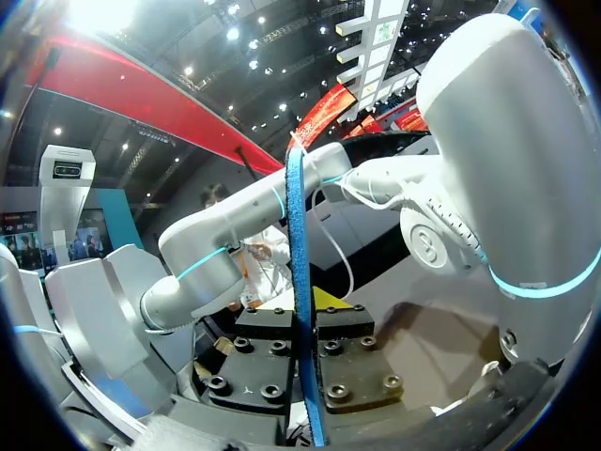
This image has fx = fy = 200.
Give the depth of pixel (324, 262) relative to the camera. Round it. 9 ft
Give the depth of pixel (275, 136) relative to the camera. Round it. 22 ft
Give the depth of pixel (226, 75) relative to the camera. Round it. 13 ft
Give the depth of pixel (444, 331) relative to the camera. Round it. 1 ft
Give the depth of pixel (217, 73) relative to the camera. Round it. 13 ft
Give the depth of pixel (223, 298) relative to the camera. Round it. 1 ft
From the camera, how far is pixel (337, 223)? Round it. 8 ft
what is distance between pixel (324, 262) and pixel (275, 136)
Round it. 19 ft
